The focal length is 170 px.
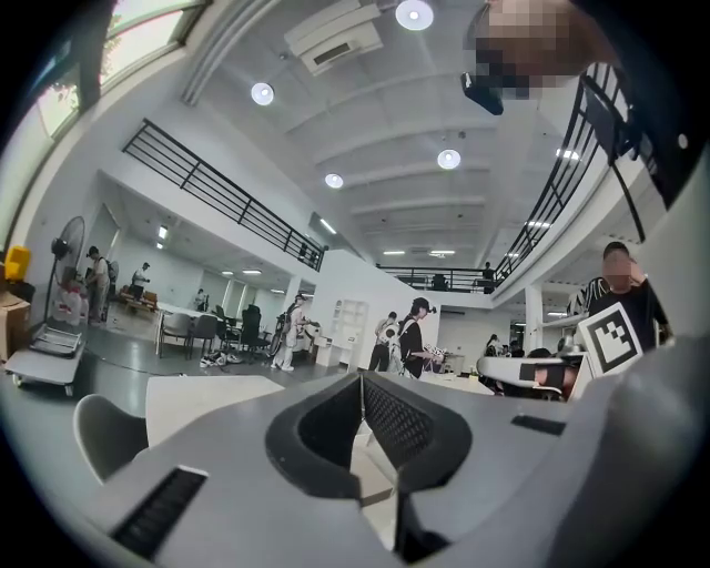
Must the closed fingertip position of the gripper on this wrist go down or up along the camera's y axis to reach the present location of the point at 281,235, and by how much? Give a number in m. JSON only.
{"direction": "up", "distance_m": 1.483}

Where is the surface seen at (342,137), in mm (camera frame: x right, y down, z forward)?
(-513, -4284, 3816)

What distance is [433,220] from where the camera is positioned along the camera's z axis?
6152 millimetres

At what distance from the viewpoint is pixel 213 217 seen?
2662 millimetres

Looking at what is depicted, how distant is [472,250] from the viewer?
7.174 m

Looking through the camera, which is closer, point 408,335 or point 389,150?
point 408,335

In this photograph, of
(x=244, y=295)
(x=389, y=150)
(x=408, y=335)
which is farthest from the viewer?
(x=244, y=295)

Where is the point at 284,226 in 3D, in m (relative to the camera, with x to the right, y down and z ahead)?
(-2.250, -1.775, 4.560)

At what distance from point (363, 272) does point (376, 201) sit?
10.343 ft

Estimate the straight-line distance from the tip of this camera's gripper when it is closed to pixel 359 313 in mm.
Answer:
4421

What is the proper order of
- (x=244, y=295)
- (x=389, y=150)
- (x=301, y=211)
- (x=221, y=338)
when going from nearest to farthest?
1. (x=221, y=338)
2. (x=389, y=150)
3. (x=301, y=211)
4. (x=244, y=295)

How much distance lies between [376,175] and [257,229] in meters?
4.051

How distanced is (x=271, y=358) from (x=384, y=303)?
10.217ft

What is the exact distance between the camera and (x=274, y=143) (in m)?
3.570

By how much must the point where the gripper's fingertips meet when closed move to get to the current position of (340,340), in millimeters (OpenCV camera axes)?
(-561, 1427, 4329)

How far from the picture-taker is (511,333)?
177.68 inches

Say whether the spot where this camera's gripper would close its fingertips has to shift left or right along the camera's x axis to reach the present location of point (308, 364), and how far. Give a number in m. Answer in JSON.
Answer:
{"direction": "left", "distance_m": 1.270}

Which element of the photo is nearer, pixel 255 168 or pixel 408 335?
pixel 408 335

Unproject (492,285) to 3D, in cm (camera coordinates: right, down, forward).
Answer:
(424.0, -2.2, 455.5)

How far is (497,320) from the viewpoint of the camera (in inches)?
184.39

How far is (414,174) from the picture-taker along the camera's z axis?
4596 mm

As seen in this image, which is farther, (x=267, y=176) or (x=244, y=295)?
(x=244, y=295)

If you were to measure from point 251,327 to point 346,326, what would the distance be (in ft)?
7.834

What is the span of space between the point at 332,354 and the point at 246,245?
3.404m

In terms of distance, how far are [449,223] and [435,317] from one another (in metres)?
4.425

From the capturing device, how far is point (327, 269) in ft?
17.809

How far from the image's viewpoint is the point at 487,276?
4.720 m
